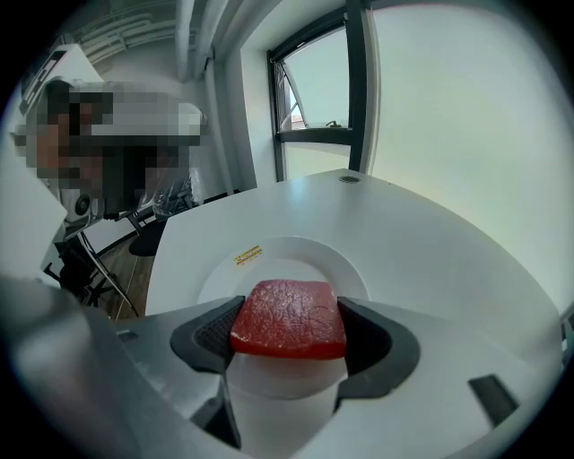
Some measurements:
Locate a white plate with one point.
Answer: (273, 254)
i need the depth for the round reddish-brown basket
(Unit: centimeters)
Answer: I can't tell, because I don't see any round reddish-brown basket.
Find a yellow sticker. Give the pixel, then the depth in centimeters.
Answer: (248, 255), 15.6 cm
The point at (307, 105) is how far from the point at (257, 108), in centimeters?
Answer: Best guess: 46.6 cm.
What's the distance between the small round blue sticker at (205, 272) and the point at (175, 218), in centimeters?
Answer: I can't see the small round blue sticker here.
